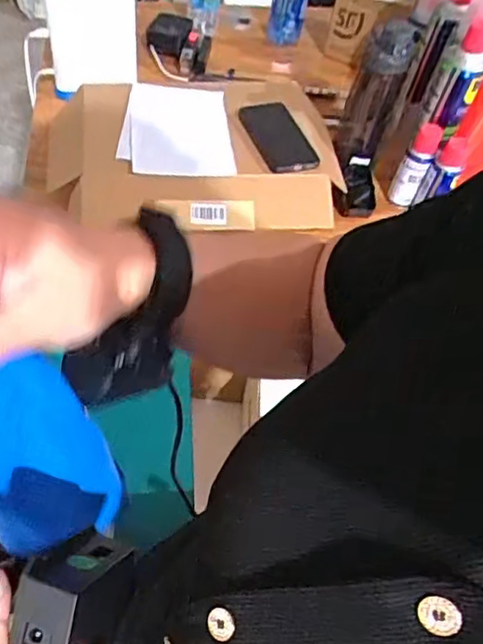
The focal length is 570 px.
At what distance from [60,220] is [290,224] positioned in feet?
2.22

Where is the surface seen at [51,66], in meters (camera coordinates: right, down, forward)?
(-0.349, -0.434, 1.082)

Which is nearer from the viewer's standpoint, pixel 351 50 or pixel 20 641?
pixel 20 641

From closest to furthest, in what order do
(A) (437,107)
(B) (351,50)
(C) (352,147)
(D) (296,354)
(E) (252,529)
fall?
(E) (252,529)
(D) (296,354)
(A) (437,107)
(C) (352,147)
(B) (351,50)

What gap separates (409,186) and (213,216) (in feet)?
1.13

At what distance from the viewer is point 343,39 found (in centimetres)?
125.6

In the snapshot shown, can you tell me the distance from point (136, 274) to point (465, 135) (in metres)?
0.83

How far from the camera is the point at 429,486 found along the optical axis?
330 millimetres

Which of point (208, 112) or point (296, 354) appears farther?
point (208, 112)

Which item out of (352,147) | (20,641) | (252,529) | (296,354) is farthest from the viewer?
(352,147)

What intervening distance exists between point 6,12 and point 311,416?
2.34 m

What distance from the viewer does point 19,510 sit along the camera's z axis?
31.6 cm

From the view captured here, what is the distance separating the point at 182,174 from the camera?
882 mm

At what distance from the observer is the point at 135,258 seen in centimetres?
27.8

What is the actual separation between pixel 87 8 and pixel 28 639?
3.393 feet

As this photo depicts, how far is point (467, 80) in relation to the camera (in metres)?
0.96

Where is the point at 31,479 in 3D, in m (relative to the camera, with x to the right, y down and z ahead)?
(-0.123, 0.093, 0.305)

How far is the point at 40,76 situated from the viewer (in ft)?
3.63

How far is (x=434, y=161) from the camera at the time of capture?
994 millimetres

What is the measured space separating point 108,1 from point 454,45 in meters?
0.53

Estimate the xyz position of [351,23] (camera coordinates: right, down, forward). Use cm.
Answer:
(18.5, -52.5, 123.5)

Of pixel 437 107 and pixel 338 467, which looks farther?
pixel 437 107

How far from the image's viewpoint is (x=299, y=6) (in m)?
1.26
